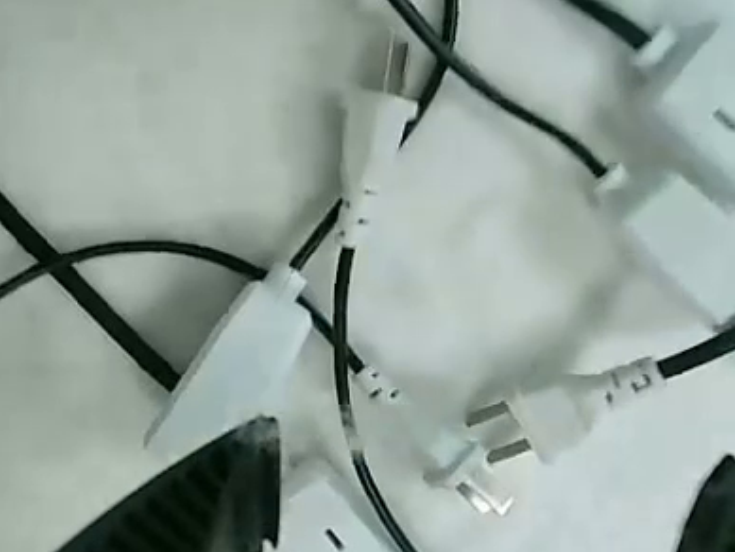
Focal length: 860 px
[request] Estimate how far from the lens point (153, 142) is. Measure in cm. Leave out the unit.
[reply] 21.8
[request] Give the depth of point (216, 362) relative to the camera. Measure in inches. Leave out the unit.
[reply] 8.4
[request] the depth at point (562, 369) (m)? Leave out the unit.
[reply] 0.240
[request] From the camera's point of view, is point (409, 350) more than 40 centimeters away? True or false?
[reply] false
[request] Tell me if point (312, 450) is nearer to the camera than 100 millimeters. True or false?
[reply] false
